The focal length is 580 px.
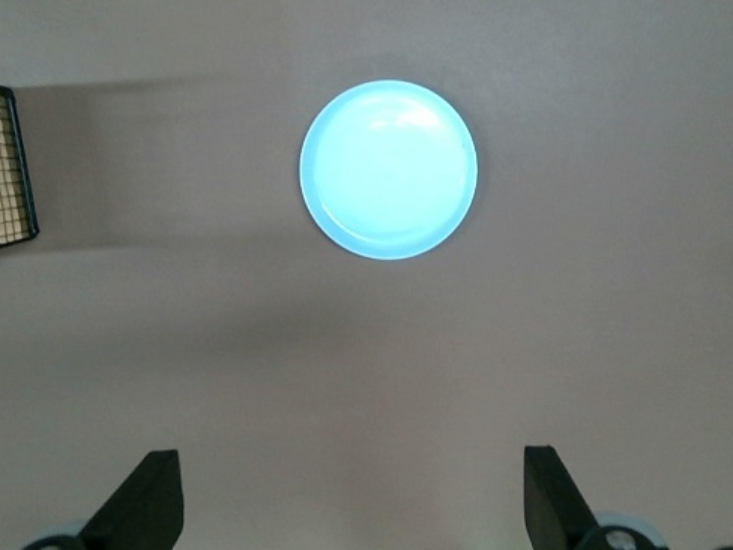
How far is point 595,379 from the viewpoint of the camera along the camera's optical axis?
65.8 centimetres

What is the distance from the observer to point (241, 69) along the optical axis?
59.1 cm

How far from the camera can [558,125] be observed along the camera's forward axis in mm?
594

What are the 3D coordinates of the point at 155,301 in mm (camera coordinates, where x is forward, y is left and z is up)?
(651, 232, -28)

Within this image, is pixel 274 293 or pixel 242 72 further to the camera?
pixel 274 293

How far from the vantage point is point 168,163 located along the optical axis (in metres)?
0.615

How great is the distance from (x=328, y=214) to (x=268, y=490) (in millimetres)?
338

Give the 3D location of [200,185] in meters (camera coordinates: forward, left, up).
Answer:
(0.620, 0.176, 0.095)

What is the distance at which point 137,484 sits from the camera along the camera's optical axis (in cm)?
13.4

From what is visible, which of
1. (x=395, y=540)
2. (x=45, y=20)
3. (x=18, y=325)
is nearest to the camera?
(x=45, y=20)

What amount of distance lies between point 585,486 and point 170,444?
490mm

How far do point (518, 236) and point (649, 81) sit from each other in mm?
209

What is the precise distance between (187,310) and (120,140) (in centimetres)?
19.3

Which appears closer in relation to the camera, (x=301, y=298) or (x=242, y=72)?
(x=242, y=72)

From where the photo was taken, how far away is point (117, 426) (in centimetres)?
68.7

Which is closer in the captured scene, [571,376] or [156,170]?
[156,170]

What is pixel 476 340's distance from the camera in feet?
2.137

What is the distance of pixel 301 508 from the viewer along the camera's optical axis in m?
0.706

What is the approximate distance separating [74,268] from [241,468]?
0.965ft

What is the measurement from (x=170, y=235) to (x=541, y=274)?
0.405m

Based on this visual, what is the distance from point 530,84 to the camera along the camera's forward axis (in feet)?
1.921

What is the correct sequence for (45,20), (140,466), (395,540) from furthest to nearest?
(395,540), (45,20), (140,466)

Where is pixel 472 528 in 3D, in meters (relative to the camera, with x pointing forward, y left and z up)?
(0.706, -0.128, -0.304)
